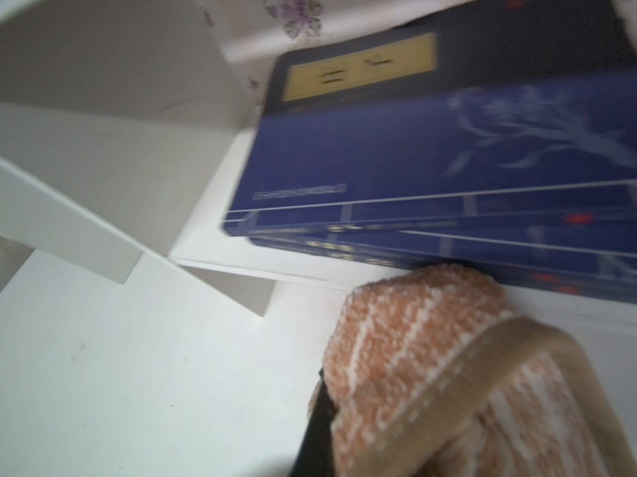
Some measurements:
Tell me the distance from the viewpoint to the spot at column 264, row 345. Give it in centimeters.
26.5 centimeters.
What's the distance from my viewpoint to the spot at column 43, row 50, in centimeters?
Roughly 13.0 centimeters.
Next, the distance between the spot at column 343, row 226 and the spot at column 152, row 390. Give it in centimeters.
Somewhere around 29.0 centimeters.
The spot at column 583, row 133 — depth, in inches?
Its depth is about 3.7 inches.
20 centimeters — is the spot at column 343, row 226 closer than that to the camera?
Yes
